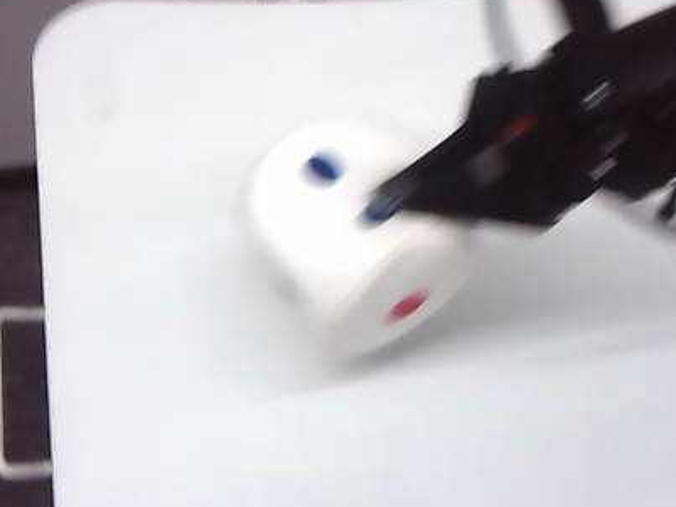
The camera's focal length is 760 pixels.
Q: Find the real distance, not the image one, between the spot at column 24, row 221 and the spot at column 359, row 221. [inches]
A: 38 inches
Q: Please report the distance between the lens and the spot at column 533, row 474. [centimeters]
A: 36 centimeters
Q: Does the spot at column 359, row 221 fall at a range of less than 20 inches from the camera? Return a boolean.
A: True
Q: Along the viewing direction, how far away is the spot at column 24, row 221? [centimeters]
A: 116 centimeters
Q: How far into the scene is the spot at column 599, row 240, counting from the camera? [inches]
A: 17 inches
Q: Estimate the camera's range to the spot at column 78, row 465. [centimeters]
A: 36 centimeters
